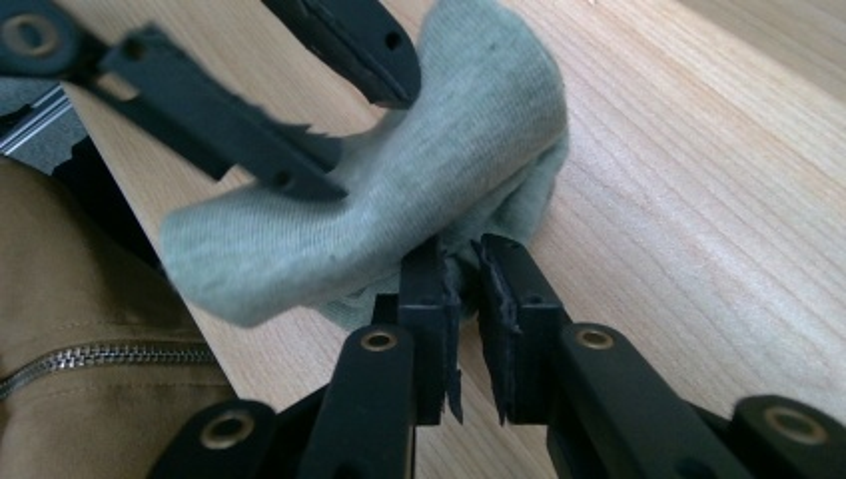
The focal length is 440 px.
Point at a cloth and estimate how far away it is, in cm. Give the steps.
Pixel: (447, 172)
Edges: (229, 321), (555, 64)
Size in the image = sqrt((555 - 229)^2 + (321 - 64)^2) = 415 px
True size: about 7.3 cm
Depth = focal length * true size / size in the image = 440 * 7.3 / 415 = 7.7 cm
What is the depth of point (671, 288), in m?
0.110
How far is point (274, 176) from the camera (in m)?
0.072
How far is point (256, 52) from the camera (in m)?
0.160
